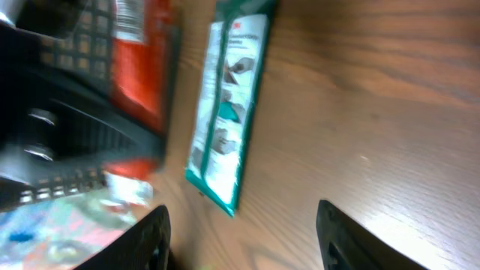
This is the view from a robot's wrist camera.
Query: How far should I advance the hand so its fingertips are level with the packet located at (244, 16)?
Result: Approximately 275mm.
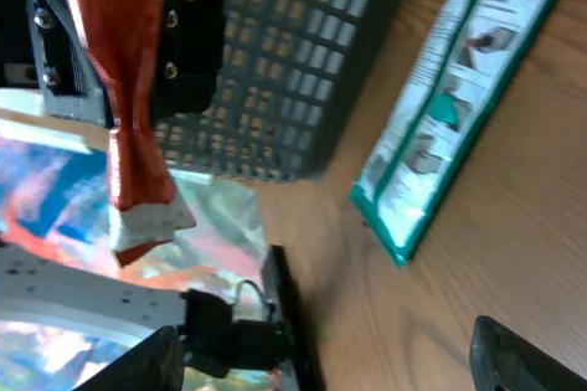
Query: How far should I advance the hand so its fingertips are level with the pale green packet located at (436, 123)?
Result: Approximately 267mm.
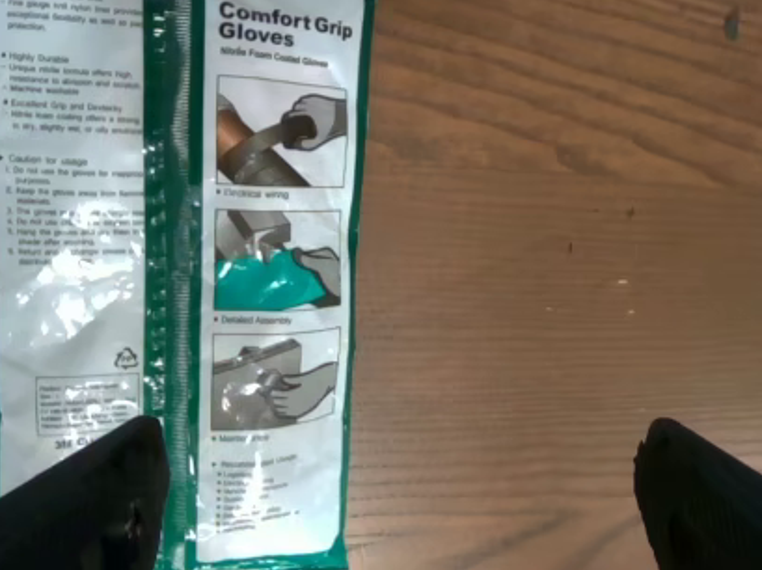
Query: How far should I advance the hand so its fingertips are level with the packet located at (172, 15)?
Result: Approximately 148mm.
